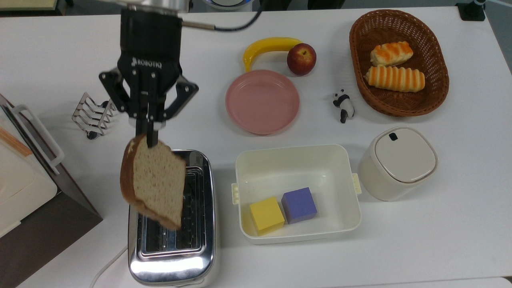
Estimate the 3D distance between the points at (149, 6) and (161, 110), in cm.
13.5
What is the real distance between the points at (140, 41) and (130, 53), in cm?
3.9
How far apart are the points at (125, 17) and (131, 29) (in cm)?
1.8
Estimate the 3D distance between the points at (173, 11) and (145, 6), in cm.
3.4
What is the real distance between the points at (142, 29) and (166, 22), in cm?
2.9
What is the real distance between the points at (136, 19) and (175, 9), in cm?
5.1
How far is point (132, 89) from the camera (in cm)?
46.2
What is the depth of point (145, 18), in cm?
41.6
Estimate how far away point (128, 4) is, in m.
0.43
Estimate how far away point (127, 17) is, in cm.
42.3
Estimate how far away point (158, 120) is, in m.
0.48
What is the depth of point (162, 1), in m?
0.41
